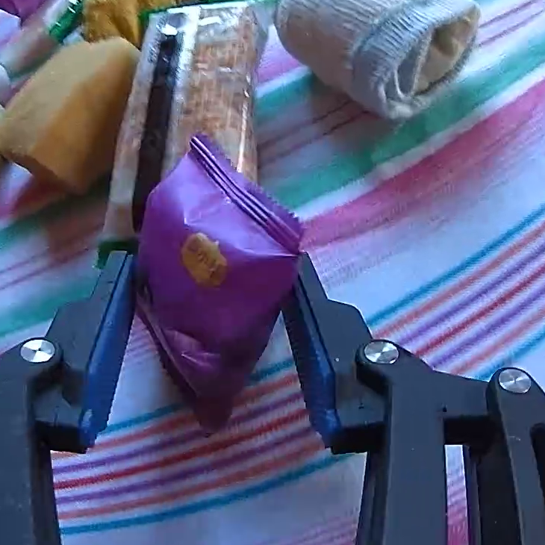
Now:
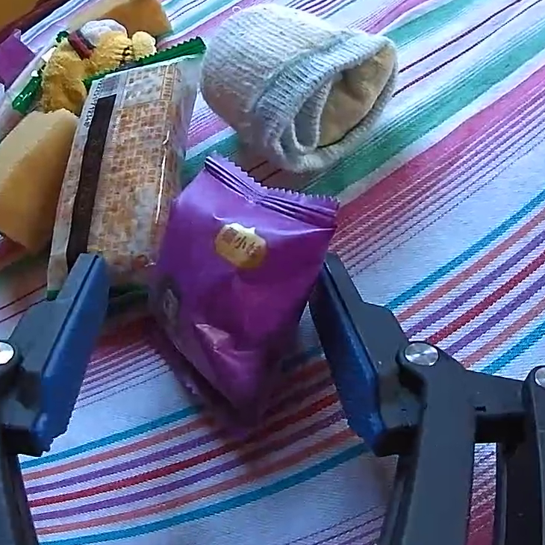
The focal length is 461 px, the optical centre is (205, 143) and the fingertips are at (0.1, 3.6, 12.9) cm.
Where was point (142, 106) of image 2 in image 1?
[217, 46]
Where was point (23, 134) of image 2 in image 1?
[70, 63]
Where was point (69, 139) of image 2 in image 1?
[128, 74]
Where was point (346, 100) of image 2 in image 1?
[436, 54]
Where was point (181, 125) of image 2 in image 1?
[256, 70]
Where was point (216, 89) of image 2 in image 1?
[307, 30]
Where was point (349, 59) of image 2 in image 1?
[447, 14]
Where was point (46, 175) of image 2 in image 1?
[100, 111]
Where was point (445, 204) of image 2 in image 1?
[524, 159]
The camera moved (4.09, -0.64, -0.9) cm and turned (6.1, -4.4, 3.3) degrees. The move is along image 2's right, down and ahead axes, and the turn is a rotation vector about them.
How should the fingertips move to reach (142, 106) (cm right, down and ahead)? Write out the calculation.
Same point in image 1: (217, 46)
Lens distortion: small
With the camera's turn undone = (217, 46) rotated by (-6.1, 4.4, -3.3) degrees = (248, 94)
Shift in x = 248 - 142 = 106 px
Pixels from centre = 248 - 205 = 43 px
Depth = (focal length * move right - pixels from centre * move ahead) / shift = (461 * 4.09 - 43 * (-0.9)) / 106 = (1885.49 - (-38.7)) / 106 = 1924.19 / 106 = 18.2 cm
Right of the camera = (x - centre x) * depth / focal length = (142 - 205) * 18.2 / 461 = -2.5 cm
Down from the camera = (y - centre y) * depth / focal length = (106 - 143) * 18.2 / 461 = -1.5 cm
From the fingertips = (right, down, depth) - fingertips = (-2.5, -1.5, 18.2) - (0.1, 3.6, 12.9) = (-2.6, -5.1, 5.3) cm
Between the fingers? no
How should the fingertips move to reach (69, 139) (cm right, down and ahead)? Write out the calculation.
Same point in image 1: (128, 74)
Lens distortion: small
With the camera's turn undone = (128, 74) rotated by (-6.1, 4.4, -3.3) degrees = (162, 127)
Shift in x = 162 - 69 = 93 px
Pixels from centre = 162 - 205 = -43 px
Depth = (focal length * move right - pixels from centre * move ahead) / shift = (461 * 4.09 - (-43) * (-0.9)) / 93 = (1885.49 - 38.7) / 93 = 1846.79 / 93 = 19.9 cm
Right of the camera ~ -6.1 cm
Down from the camera ~ -0.2 cm
From the fingertips = (right, down, depth) - fingertips = (-6.1, -0.2, 19.9) - (0.1, 3.6, 12.9) = (-6.2, -3.8, 7.0) cm
Between the fingers? no
